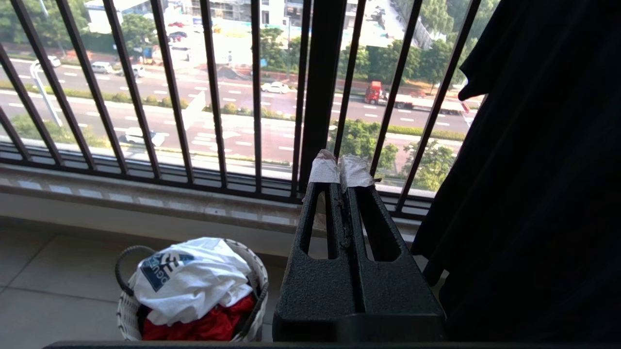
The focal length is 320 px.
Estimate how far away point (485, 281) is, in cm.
46.1
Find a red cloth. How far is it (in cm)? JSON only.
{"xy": [203, 324], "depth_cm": 75.0}
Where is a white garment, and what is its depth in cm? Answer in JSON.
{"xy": [194, 276], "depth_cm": 77.0}
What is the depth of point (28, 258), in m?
1.238
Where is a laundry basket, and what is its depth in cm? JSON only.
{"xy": [256, 281], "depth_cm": 90.7}
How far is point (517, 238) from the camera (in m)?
0.410
